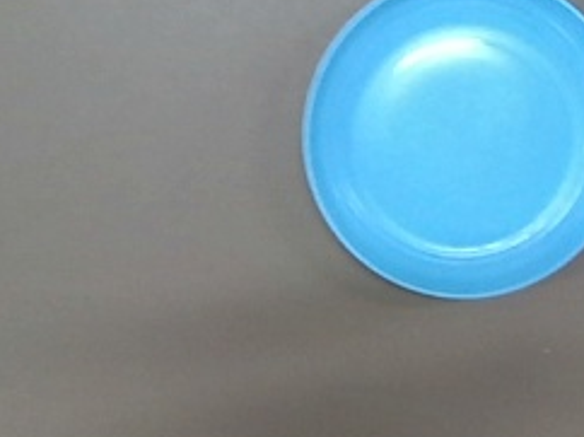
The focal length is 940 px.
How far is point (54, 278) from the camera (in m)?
0.60
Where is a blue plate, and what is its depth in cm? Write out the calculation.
Location: (466, 121)
Edge pixels: (349, 251), (583, 17)
Apparent span = sqrt((583 - 349)^2 + (251 - 17)^2) = 331 px
Physical span: about 19.8 cm
Distance from the camera = focal length * physical span / apparent span = 940 * 19.8 / 331 = 56.2 cm
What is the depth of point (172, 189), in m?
0.59
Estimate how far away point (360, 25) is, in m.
0.56
